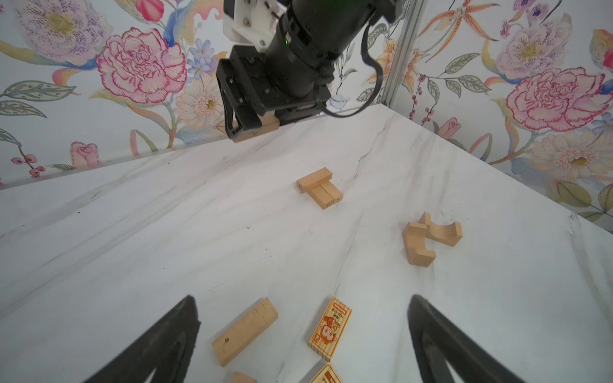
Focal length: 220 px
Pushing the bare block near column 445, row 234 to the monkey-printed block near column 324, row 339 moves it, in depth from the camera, closer
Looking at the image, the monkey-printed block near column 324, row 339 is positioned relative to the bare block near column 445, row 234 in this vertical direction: down.
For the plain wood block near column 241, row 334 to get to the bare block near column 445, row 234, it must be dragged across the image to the right.
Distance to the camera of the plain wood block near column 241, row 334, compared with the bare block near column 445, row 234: closer.
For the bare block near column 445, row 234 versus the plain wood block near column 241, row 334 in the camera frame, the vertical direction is up.
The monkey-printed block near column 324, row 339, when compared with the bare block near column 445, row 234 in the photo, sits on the left.
